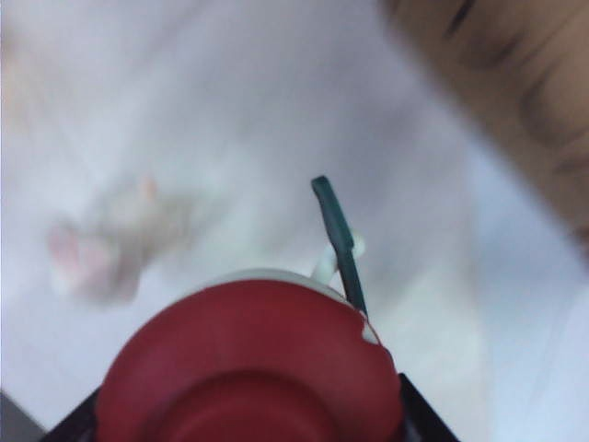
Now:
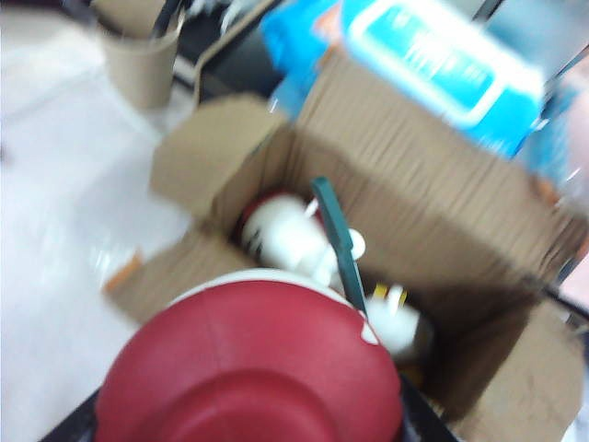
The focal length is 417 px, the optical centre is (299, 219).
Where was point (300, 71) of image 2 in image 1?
out of view
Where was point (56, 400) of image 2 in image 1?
[152, 131]
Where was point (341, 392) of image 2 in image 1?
moved
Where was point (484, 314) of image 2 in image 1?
out of view
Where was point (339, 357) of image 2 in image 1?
moved
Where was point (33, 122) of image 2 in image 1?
out of view
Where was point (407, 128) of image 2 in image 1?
out of view
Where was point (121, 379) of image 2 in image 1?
on the gripper
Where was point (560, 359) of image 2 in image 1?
out of view
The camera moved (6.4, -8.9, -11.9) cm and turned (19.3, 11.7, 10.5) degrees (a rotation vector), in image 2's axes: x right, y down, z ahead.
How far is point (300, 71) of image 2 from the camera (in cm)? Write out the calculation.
Match in image 1: out of view, so can't triangulate
Estimated depth ≈ 30.5 cm
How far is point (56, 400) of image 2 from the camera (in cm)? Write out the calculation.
Match in image 1: (152, 131)
Lens distortion: small
With the camera's turn undone = (152, 131) rotated by (-19.3, -11.7, -10.5) degrees = (46, 311)
Parallax in y = 311 - 400 = -89 px
Pixels from centre = 311 - 219 = 92 px
Depth = (focal length × move down - pixels from centre × move ahead) / parallax = (417 × (-8.9) - 92 × (-11.9)) / (-89) = (-3711.3 - (-1094.8)) / (-89) = -2616.5 / (-89) = 29.4 cm
